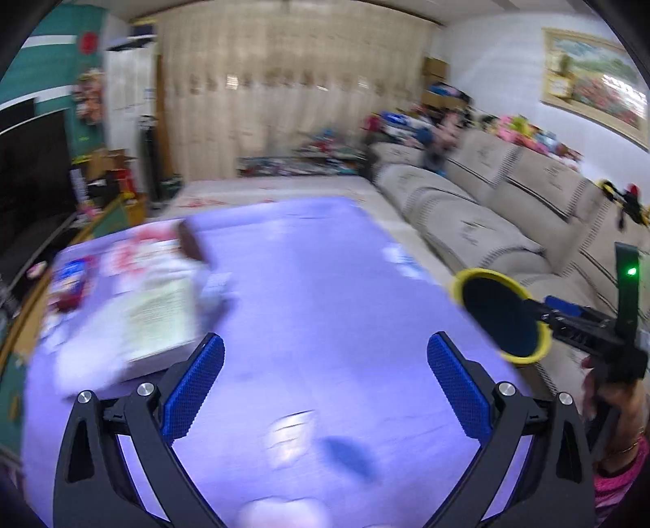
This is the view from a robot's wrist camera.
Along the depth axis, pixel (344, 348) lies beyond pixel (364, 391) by 1.5 inches.
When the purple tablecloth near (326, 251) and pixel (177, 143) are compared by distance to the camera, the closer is the purple tablecloth near (326, 251).
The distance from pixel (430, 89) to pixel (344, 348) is 114.2 inches.
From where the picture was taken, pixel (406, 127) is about 77.5 inches away.
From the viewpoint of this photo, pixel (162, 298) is 7.6 inches away.
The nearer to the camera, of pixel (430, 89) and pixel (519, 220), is pixel (519, 220).
